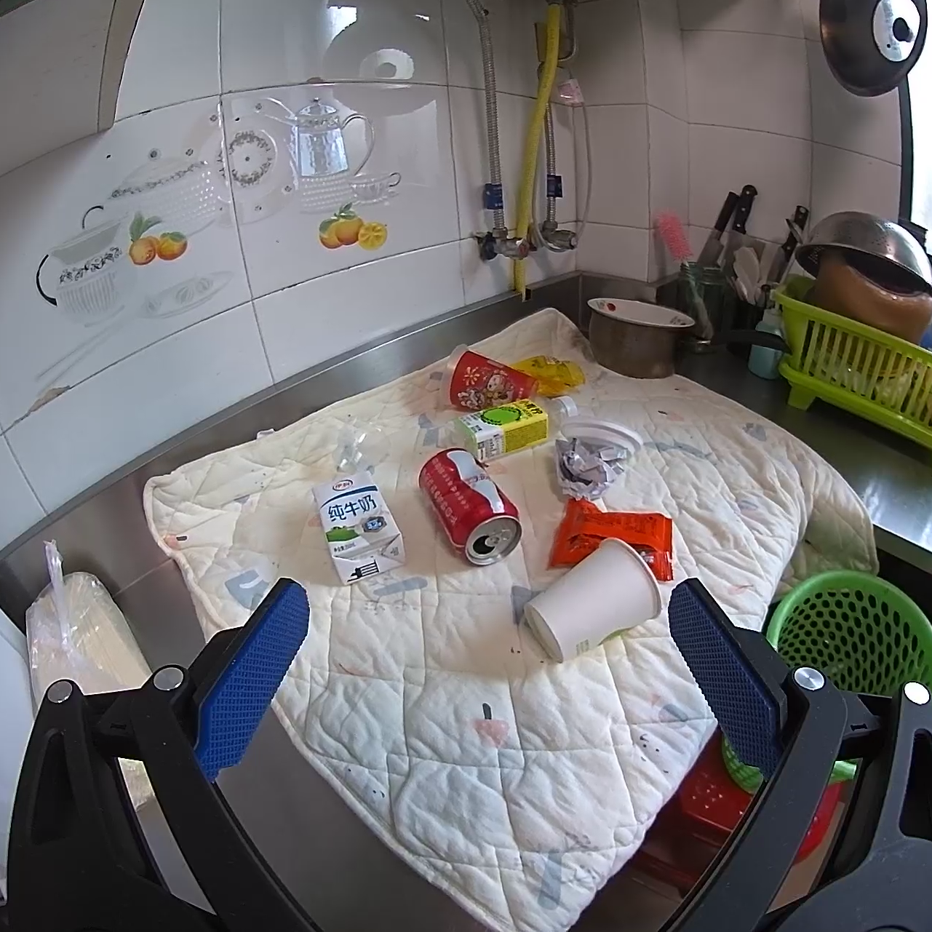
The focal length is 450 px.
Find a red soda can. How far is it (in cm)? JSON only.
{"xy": [478, 516], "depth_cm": 37.0}
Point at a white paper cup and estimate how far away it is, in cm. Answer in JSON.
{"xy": [607, 595], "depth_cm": 29.7}
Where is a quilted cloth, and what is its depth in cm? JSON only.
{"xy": [514, 773], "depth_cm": 24.1}
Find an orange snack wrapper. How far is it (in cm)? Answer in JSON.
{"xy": [587, 526], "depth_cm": 38.7}
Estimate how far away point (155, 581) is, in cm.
39.0
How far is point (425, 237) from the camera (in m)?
0.574
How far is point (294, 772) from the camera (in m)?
0.243
